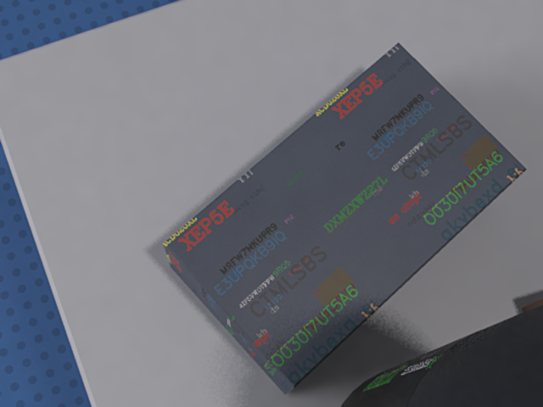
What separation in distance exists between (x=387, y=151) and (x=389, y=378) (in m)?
0.097

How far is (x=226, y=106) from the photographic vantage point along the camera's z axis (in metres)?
0.391

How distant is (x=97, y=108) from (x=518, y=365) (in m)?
0.265

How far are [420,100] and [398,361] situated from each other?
0.110 meters

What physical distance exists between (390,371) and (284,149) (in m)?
0.094

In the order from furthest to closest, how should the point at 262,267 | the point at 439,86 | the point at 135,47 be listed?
1. the point at 135,47
2. the point at 439,86
3. the point at 262,267

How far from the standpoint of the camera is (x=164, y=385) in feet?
1.173

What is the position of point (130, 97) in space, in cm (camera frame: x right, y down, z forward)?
(-6.4, -4.8, 39.0)

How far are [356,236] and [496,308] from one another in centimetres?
8.6

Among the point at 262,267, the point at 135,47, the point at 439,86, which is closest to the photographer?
the point at 262,267

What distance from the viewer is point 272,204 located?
0.329 metres

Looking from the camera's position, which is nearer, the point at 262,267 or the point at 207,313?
the point at 262,267

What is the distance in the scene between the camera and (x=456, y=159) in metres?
0.338

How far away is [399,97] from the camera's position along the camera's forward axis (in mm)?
344

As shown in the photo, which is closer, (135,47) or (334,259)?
(334,259)

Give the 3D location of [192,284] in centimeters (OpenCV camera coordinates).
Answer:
(-3.2, 3.2, 34.6)

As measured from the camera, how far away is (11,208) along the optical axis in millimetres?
1094

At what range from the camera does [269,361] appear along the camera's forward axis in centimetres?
31.5

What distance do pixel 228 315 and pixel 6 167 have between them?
85.7 centimetres

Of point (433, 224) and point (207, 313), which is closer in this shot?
point (433, 224)

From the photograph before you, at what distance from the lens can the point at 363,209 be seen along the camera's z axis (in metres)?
0.331

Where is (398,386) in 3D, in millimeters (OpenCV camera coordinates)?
(36, 51, 243)

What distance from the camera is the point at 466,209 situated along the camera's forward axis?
333 mm
